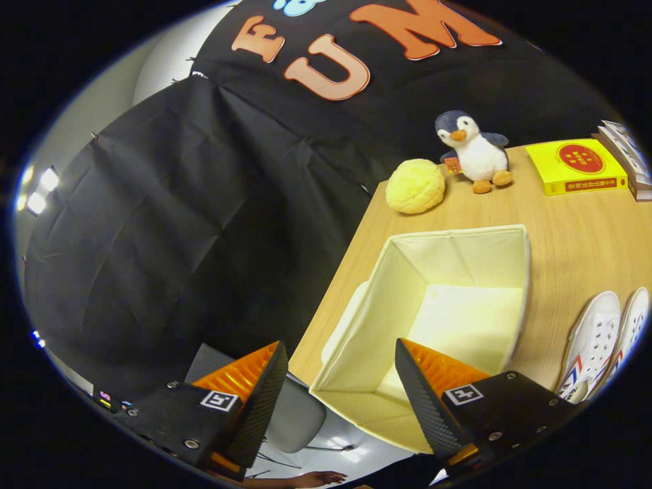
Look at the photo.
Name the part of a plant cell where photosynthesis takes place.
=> The chloroplast
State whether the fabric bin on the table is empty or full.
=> Empty
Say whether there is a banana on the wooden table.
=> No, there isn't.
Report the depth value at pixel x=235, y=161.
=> 857 millimetres.
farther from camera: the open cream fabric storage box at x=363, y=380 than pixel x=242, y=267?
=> No.
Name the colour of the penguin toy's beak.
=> Orange
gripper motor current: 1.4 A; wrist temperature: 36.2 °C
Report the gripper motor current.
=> The gripper motor current is 1.4 A.
